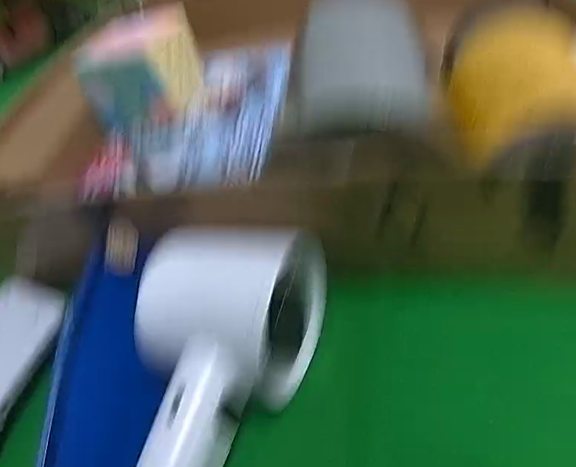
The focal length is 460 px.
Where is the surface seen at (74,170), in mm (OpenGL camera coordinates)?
(-149, 52, -306)

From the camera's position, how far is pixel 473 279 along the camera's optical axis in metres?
0.214

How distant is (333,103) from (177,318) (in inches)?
4.47

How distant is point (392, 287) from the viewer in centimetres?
22.2

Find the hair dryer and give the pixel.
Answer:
(203, 398)

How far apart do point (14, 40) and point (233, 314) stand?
987 millimetres

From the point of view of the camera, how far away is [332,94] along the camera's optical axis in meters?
0.202

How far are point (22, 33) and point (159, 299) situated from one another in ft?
3.047

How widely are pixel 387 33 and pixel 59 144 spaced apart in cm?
23.4

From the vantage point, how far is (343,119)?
196mm

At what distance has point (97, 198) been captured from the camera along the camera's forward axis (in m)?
0.206

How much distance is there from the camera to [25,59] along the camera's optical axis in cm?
86.8

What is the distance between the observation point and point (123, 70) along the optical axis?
279 millimetres

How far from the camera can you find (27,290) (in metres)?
0.249

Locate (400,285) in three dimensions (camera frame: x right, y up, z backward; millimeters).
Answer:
(55, -24, -221)
